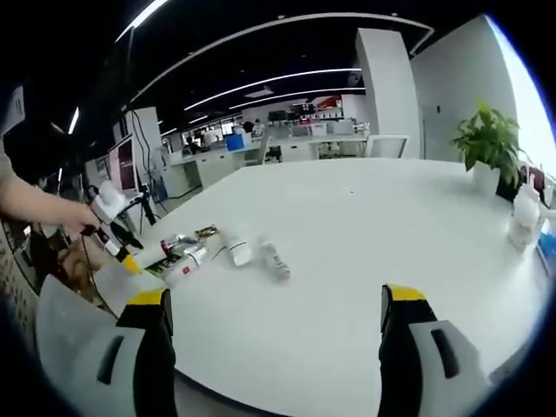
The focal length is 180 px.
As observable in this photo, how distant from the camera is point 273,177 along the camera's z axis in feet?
2.984

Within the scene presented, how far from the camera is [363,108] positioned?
475.5 centimetres

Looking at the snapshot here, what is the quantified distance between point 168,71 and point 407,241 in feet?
13.316

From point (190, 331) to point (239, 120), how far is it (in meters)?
6.060

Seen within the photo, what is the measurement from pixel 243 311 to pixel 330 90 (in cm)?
625.8

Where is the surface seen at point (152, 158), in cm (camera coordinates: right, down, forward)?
(-290.0, -118.0, 348.9)

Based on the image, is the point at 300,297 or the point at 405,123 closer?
the point at 300,297

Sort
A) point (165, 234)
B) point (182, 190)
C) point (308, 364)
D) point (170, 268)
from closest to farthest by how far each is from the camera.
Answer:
point (308, 364)
point (170, 268)
point (165, 234)
point (182, 190)

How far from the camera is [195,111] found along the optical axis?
193.74 inches

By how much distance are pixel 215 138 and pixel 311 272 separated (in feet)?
16.113

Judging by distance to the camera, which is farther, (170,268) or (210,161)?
(210,161)

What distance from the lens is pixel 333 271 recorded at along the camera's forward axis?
29.2 cm

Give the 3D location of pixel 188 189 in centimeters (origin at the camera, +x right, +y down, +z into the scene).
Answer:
(-193.4, -42.0, 375.3)

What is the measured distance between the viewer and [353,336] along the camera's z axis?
0.573ft

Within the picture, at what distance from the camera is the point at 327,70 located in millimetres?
3654

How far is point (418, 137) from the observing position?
196.8 cm

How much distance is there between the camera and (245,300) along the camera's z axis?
0.266 meters

